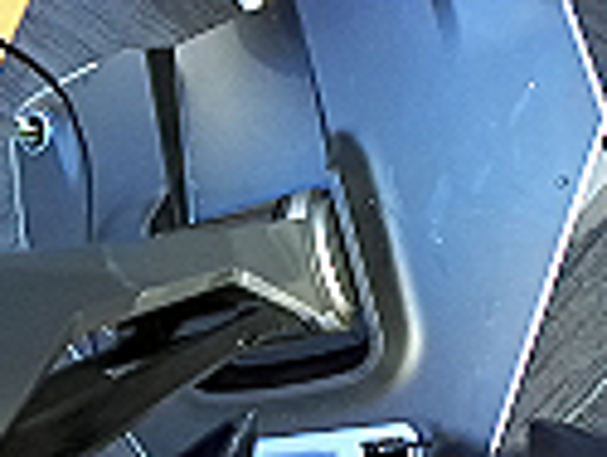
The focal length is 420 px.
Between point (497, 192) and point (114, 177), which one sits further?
point (114, 177)

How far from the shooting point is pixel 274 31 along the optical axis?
1.654 ft

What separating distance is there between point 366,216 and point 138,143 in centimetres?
28.8

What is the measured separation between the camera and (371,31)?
420mm

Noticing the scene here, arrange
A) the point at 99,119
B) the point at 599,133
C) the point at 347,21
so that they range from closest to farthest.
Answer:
the point at 599,133 → the point at 347,21 → the point at 99,119

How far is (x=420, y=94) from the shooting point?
1.307 ft

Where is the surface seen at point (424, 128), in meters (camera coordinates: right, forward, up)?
(0.114, 0.394, 0.093)

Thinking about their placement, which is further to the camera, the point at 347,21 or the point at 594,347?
the point at 594,347

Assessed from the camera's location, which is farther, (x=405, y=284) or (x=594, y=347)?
(x=594, y=347)

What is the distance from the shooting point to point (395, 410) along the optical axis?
0.382m

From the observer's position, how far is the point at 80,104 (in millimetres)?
543

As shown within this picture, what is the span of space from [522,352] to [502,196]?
0.133m

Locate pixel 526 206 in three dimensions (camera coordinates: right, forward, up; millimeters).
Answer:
(194, 360, 19)

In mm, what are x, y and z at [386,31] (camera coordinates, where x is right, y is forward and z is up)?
(82, 415, 193)

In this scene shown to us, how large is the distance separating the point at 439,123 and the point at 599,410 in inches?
19.52

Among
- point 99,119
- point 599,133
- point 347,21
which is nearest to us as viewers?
point 599,133

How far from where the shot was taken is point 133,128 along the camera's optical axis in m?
0.511

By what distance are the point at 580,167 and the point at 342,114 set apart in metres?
0.218

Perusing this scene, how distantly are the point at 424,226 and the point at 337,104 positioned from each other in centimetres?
15.0

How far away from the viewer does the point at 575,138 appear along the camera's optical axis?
351 mm

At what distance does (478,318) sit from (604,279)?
0.338m

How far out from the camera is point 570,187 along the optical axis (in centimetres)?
35.0

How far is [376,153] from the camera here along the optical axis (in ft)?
1.335
